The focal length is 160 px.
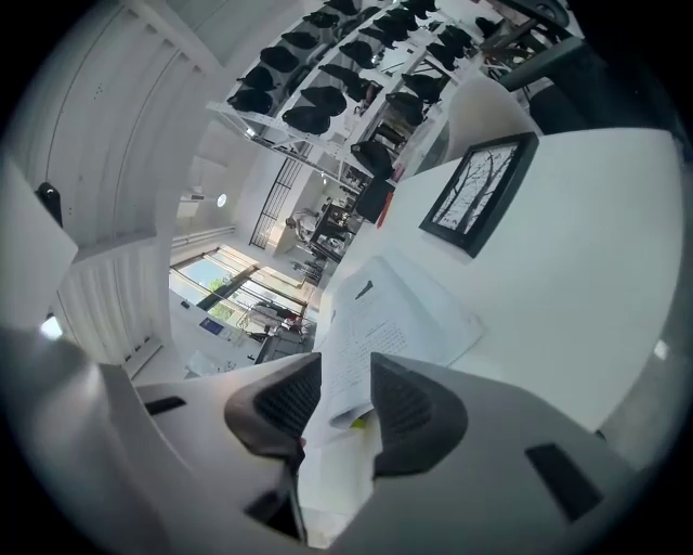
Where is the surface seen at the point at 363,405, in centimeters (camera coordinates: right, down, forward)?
(1.5, 11.5, 12.1)

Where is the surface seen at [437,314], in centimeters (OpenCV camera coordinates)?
(8.7, 3.8, 14.0)

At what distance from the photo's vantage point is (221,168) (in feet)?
13.285

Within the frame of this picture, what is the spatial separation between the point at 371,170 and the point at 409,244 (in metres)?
0.680

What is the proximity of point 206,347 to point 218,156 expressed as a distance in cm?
544.4

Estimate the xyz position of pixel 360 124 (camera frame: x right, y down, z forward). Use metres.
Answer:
(0.074, -0.795, 0.679)

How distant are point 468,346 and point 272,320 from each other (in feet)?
12.745

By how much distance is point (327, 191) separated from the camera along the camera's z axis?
569.2cm

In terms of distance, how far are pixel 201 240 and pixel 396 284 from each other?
6561 millimetres

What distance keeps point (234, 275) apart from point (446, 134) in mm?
5867

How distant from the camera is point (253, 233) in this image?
5843mm

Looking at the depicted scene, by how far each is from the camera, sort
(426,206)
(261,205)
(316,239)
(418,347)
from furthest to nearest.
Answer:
(261,205), (316,239), (426,206), (418,347)

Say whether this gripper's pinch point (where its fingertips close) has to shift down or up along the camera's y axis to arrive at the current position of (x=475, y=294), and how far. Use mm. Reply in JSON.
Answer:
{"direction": "up", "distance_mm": 37}

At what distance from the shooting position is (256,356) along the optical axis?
2630 mm

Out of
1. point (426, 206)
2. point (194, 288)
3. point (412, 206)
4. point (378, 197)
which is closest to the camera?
point (426, 206)

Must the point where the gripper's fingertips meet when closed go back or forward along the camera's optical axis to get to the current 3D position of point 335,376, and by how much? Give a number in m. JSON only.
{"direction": "forward", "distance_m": 0.061}

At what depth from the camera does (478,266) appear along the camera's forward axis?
4.83 inches

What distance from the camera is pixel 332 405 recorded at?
5.41 inches

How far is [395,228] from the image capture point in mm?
343

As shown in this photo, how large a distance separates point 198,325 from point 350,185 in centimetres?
355.6

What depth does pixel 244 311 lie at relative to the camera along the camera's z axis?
3.758 metres

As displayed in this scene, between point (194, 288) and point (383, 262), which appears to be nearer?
point (383, 262)

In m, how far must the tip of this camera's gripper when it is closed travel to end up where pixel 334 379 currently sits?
0.087

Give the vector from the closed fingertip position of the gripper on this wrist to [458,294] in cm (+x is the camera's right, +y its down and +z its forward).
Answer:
(11.0, -3.5, 2.5)

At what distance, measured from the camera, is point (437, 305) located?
0.480 ft

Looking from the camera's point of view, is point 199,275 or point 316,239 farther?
point 199,275
